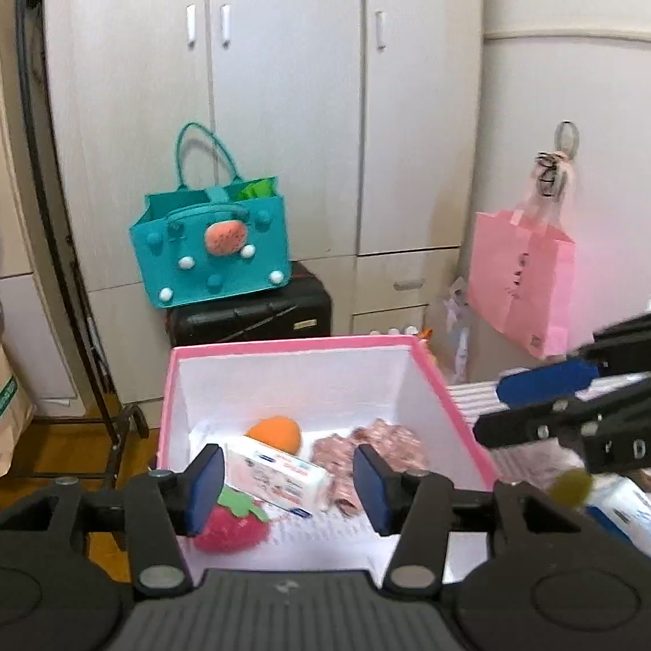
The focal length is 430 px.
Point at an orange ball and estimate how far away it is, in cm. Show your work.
Pixel: (275, 434)
Edge pixels: (258, 423), (301, 441)
Size in the image = sqrt((301 - 258)^2 + (441 - 423)^2) = 47 px
Actual size: about 4.2 cm
Distance = focal length * actual size / size in the image = 430 * 4.2 / 47 = 38.4 cm
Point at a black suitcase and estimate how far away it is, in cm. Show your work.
Pixel: (251, 318)
Edge pixels: (169, 309), (330, 297)
Size in the image = sqrt((330 - 169)^2 + (309 - 297)^2) = 161 px
Actual size: about 34.7 cm
Distance = focal length * actual size / size in the image = 430 * 34.7 / 161 = 92.7 cm
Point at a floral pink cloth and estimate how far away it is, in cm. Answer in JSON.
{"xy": [395, 445], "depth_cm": 34.5}
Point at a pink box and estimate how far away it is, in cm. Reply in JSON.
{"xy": [302, 344], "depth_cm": 34.9}
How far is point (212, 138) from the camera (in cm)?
81.5
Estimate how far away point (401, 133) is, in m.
0.930
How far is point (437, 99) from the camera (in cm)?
89.2
